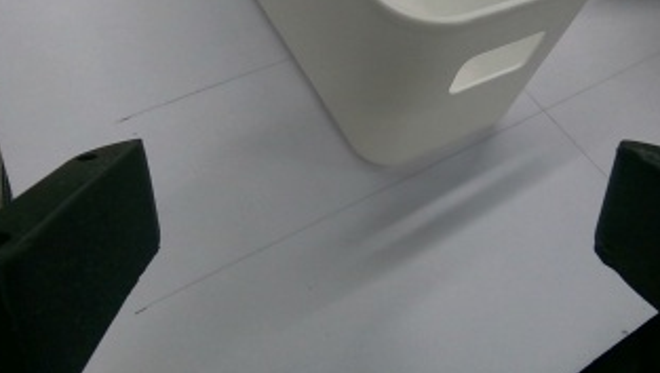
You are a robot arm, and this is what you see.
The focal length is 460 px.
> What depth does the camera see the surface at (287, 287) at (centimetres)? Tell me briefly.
Estimated at 18.9 centimeters.
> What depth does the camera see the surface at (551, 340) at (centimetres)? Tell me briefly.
Estimated at 18.2 centimeters.
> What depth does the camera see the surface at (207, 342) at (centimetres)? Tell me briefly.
Estimated at 17.6 centimeters.
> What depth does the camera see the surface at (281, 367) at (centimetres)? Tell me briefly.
Estimated at 17.3 centimeters.
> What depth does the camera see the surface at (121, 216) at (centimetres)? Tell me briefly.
Estimated at 8.1 centimeters.
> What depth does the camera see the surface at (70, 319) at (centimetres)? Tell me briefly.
Estimated at 6.8 centimeters.
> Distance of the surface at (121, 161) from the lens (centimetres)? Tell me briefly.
Somewhere near 8.1 centimeters.
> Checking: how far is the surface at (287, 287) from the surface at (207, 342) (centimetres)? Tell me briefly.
Straight line: 3.7 centimeters.
